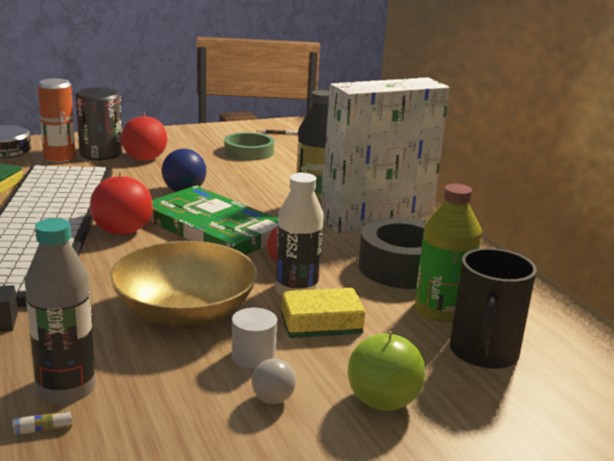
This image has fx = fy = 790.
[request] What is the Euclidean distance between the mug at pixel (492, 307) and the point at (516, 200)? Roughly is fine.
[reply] 24 inches
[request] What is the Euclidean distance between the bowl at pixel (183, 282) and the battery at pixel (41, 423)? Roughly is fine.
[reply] 11 inches
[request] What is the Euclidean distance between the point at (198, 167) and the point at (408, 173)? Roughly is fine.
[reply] 13 inches
